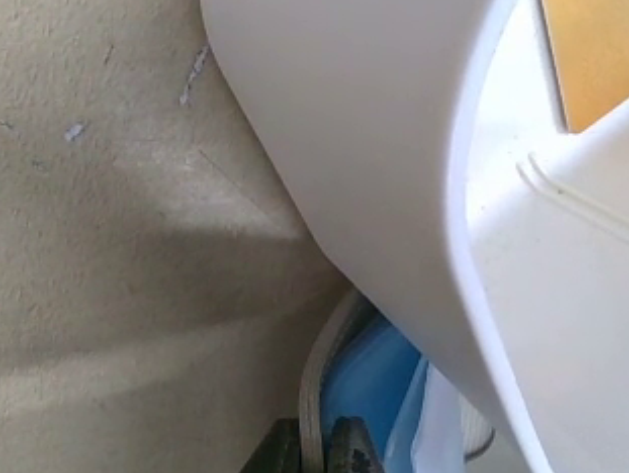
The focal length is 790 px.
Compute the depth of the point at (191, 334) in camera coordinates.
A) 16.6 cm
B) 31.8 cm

A

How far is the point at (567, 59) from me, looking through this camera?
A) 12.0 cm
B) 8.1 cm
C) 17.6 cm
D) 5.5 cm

C

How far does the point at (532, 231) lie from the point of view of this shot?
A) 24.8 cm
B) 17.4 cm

B

